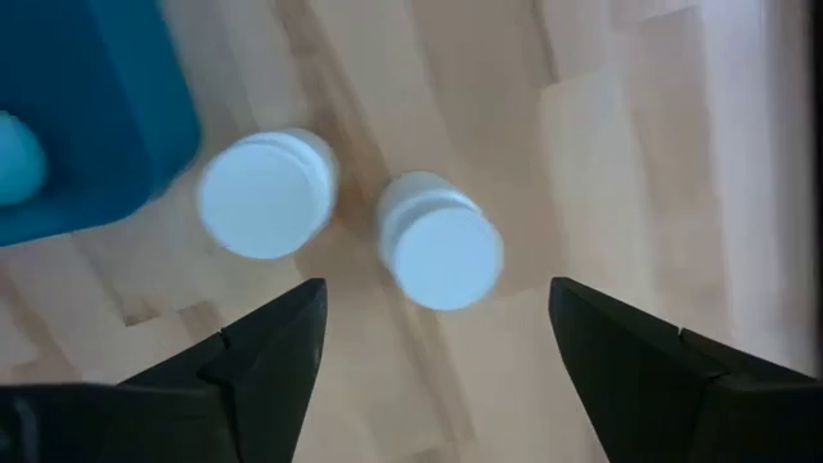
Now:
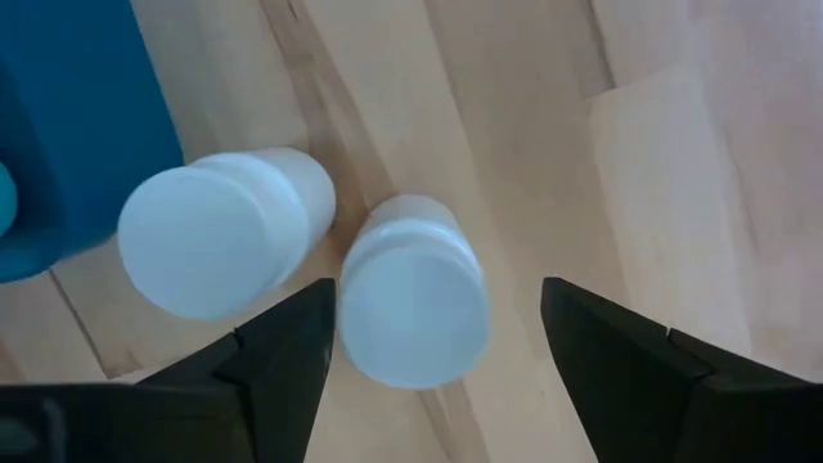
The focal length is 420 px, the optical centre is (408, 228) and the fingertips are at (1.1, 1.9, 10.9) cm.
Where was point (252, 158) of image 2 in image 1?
[289, 135]
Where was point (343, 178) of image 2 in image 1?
[344, 154]
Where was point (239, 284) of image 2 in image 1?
[292, 232]
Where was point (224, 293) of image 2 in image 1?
[280, 238]
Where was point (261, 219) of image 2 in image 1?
[311, 187]
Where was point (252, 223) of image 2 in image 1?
[304, 190]
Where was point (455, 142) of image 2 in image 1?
[435, 124]
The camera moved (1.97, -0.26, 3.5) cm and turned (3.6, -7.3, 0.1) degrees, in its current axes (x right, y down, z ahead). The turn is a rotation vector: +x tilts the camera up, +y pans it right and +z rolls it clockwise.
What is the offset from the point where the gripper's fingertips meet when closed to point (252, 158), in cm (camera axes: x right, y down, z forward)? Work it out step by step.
In image 1: (289, 135)
Lens distortion: small
Corrected for the turn = (289, 135) rotated by (-3.6, 7.3, -0.1) degrees = (346, 165)
Shift in x = 346 - 252 = 94 px
Pixels from centre = 346 - 408 = -62 px
Depth = (focal length · move right - pixels from centre · move ahead) / shift = (420 · 1.97 - (-62) · 3.5) / 94 = (827.4 - (-217)) / 94 = 1044.4 / 94 = 11.1 cm
Right of the camera = (x - centre x) · depth / focal length = (252 - 408) · 11.1 / 420 = -4.1 cm
Down from the camera = (y - centre y) · depth / focal length = (158 - 228) · 11.1 / 420 = -1.9 cm
From the fingertips = (right, down, depth) - fingertips = (-4.1, -1.9, 11.1) - (1.1, 1.9, 10.9) = (-5.2, -3.8, 0.2) cm
Would the fingertips close on that exact spot? no
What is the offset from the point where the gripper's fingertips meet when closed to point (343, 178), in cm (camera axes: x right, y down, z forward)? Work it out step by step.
In image 1: (344, 154)
Lens distortion: small
Corrected for the turn = (344, 154) rotated by (-3.6, 7.3, -0.1) degrees = (398, 182)
Shift in x = 398 - 343 = 55 px
Pixels from centre = 398 - 408 = -10 px
Depth = (focal length · move right - pixels from centre · move ahead) / shift = (420 · 1.97 - (-10) · 3.5) / 55 = (827.4 - (-35)) / 55 = 862.4 / 55 = 15.7 cm
Right of the camera = (x - centre x) · depth / focal length = (343 - 408) · 15.7 / 420 = -2.4 cm
Down from the camera = (y - centre y) · depth / focal length = (178 - 228) · 15.7 / 420 = -1.9 cm
From the fingertips = (right, down, depth) - fingertips = (-2.4, -1.9, 15.7) - (1.1, 1.9, 10.9) = (-3.5, -3.8, 4.8) cm
Would the fingertips close on that exact spot? no
